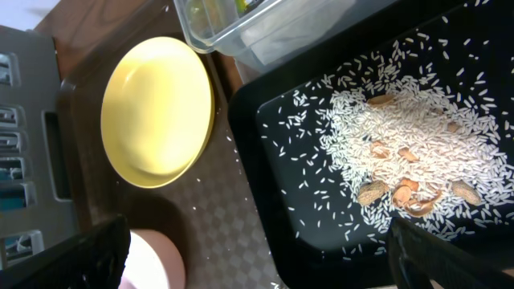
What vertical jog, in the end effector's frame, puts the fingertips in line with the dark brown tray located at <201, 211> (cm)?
12.4 down
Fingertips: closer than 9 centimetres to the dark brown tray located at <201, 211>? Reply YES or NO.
NO.
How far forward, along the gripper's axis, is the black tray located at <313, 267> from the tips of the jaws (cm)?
9.8
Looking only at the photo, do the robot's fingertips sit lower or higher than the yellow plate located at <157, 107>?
Lower.
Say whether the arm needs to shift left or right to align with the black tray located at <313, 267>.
right
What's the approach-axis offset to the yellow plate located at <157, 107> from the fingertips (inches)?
9.8
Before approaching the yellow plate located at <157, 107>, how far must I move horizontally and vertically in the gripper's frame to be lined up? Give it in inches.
4.9 left, 1.0 down
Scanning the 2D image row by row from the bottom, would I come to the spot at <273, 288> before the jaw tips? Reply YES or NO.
YES.
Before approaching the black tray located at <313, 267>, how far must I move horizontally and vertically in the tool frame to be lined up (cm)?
5.3 right, 13.1 down
